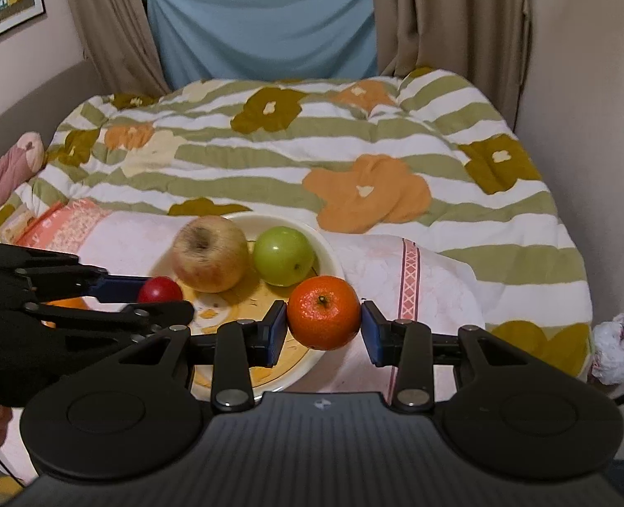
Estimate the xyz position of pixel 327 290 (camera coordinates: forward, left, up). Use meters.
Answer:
(0.134, -0.007, -0.016)

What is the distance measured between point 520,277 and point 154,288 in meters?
0.516

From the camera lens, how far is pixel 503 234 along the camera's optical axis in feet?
1.593

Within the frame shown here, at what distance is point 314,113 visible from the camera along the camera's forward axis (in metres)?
0.789

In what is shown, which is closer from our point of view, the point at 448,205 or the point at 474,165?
the point at 448,205

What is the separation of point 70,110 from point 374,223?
1557mm

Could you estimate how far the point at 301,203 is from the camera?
63.8 centimetres

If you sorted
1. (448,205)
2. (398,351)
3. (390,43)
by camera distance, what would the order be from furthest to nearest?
(390,43)
(448,205)
(398,351)

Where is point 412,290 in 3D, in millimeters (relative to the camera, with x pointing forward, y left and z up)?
(274, -92, -35)

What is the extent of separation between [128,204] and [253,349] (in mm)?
854

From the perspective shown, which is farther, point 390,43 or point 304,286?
point 390,43

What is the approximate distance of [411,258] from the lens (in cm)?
30.1

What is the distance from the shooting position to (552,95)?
70.7cm

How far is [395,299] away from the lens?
27.2 cm

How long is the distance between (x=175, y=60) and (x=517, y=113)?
5.634 ft

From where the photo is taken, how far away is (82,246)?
37.6cm

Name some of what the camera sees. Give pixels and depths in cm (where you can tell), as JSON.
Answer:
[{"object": "crumpled white bag", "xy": [615, 349]}, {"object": "mandarin", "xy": [323, 311], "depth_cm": 12.9}]

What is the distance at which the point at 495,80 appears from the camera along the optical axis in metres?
0.972
